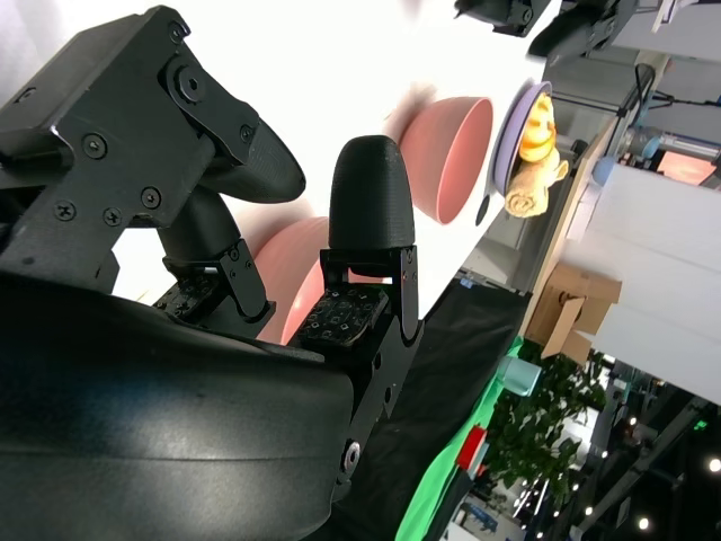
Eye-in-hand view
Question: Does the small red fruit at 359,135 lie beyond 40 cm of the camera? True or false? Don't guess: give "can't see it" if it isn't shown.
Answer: can't see it

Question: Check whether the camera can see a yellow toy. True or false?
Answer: true

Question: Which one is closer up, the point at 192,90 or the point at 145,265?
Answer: The point at 192,90 is in front.

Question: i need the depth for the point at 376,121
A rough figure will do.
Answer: The point at 376,121 sits about 37 cm away.

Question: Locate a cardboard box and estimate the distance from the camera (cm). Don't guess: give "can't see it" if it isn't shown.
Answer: 569,306, 199 cm

